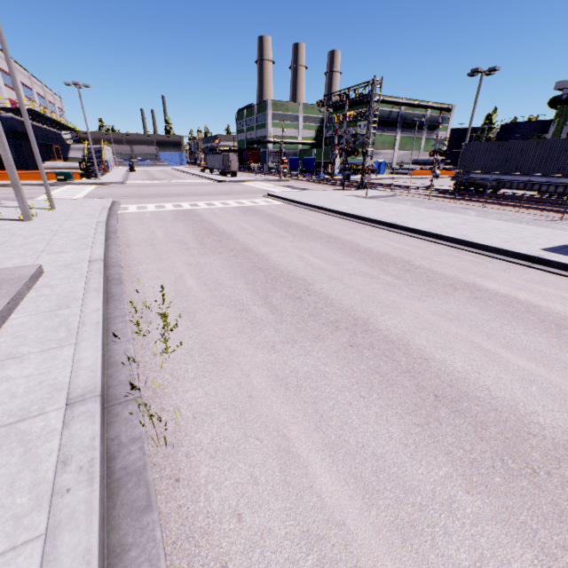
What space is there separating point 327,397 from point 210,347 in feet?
6.79

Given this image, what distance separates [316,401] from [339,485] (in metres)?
1.04

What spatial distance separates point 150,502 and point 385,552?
2.01m

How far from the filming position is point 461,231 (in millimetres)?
11672

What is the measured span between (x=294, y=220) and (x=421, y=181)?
3959cm

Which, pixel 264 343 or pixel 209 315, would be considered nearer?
pixel 264 343

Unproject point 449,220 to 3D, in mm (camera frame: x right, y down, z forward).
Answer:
(8023, -3076, 13766)

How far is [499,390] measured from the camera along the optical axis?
153 inches

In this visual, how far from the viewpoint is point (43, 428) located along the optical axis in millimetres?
2949

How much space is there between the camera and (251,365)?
4.30 meters

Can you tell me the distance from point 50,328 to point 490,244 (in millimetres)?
12210

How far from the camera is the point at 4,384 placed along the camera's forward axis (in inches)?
138

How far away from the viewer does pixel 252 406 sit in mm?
3586

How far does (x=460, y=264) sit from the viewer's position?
8633mm

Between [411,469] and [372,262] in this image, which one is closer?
[411,469]

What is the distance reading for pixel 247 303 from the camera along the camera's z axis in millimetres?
6113

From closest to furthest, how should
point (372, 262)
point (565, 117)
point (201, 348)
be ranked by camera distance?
point (201, 348) < point (372, 262) < point (565, 117)

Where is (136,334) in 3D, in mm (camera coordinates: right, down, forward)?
(-2608, 885, 5012)

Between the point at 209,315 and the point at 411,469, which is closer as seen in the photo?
the point at 411,469

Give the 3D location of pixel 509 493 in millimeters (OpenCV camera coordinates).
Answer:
(2128, 1978, 2676)

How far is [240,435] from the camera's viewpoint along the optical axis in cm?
321

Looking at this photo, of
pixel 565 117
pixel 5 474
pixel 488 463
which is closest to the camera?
pixel 5 474

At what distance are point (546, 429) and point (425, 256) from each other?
6.82 metres
